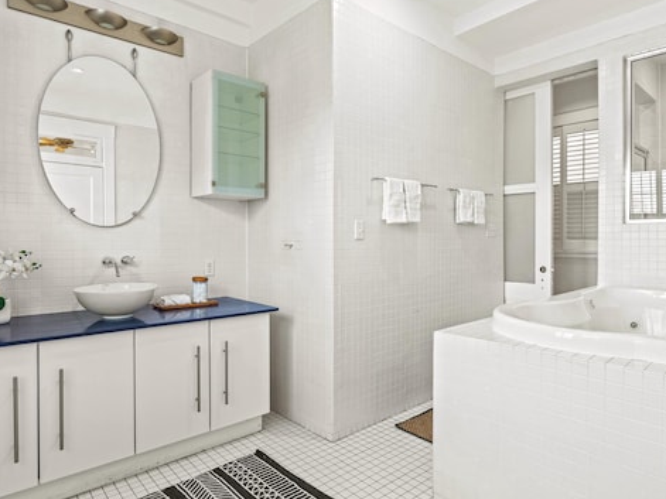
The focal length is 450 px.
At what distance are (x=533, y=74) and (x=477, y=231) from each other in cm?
123

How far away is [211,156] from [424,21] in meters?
1.64

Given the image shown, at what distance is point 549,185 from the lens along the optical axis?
333 centimetres

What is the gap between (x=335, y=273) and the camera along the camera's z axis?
243cm

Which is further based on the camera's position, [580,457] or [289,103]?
[289,103]

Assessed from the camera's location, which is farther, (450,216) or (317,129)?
(450,216)

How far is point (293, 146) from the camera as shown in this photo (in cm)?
268

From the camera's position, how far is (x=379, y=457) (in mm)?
2279

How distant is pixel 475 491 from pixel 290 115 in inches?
83.6

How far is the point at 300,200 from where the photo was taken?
262 cm

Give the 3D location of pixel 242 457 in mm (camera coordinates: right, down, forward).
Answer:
(-447, 1025, 2268)

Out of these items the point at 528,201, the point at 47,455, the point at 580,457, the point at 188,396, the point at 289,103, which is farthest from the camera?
the point at 528,201

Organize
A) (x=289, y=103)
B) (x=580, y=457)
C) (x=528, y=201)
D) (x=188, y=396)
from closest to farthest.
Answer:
1. (x=580, y=457)
2. (x=188, y=396)
3. (x=289, y=103)
4. (x=528, y=201)

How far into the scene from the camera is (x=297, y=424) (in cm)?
267

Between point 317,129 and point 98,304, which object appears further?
point 317,129

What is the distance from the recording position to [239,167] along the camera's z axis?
2.73 metres

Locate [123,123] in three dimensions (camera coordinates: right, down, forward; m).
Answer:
(-1.16, -0.70, 2.49)

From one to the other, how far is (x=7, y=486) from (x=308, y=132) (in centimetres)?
208

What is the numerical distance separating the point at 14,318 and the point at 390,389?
2.01m

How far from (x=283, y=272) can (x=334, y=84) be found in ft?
3.71

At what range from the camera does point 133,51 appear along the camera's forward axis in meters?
2.53

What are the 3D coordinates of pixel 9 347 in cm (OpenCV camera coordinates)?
(-123, 37, 173)

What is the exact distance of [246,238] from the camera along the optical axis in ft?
9.95
